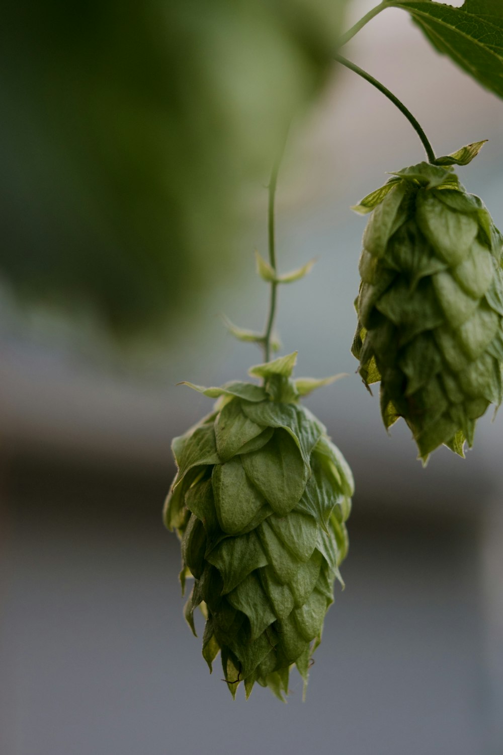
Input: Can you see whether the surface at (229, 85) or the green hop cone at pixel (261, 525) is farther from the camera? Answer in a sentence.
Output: Between the green hop cone at pixel (261, 525) and the surface at (229, 85), the one that lies farther from the camera is the green hop cone at pixel (261, 525).
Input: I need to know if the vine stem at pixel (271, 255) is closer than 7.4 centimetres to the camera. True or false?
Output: False
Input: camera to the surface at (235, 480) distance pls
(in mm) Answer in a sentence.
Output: The depth of the surface at (235, 480) is 143 millimetres.
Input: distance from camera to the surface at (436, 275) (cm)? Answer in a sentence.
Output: The distance between the lens and the surface at (436, 275) is 12.9 centimetres.
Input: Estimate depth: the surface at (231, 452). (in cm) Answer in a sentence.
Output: The surface at (231, 452) has a depth from the camera of 14.6 centimetres.
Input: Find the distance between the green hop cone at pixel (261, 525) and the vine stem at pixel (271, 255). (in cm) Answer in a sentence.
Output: From the green hop cone at pixel (261, 525) to the vine stem at pixel (271, 255) it is 4.2 centimetres.
